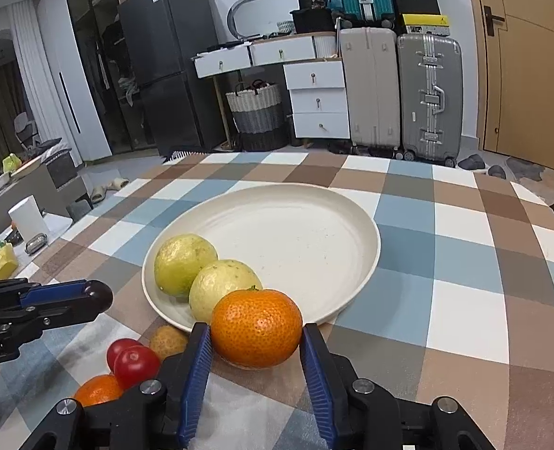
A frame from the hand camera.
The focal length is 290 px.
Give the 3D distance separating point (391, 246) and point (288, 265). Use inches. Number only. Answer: 3.7
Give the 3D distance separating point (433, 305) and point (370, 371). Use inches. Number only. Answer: 2.8
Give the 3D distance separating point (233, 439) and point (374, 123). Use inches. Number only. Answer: 63.2
